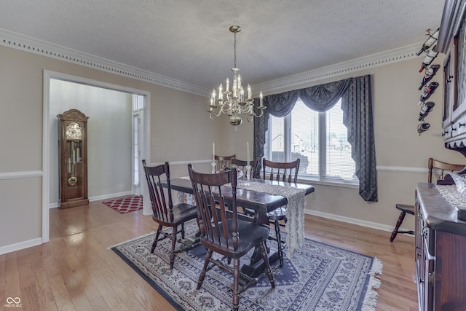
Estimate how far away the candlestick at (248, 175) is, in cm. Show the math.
Edges: (248, 164), (247, 185)
Physical size: about 24.6 cm
Apparent size = sqrt((248 - 247)^2 + (185 - 164)^2) = 21 px
Focal length: about 210 px
Depth = focal length * physical size / apparent size = 210 * 24.6 / 21 = 246.0 cm
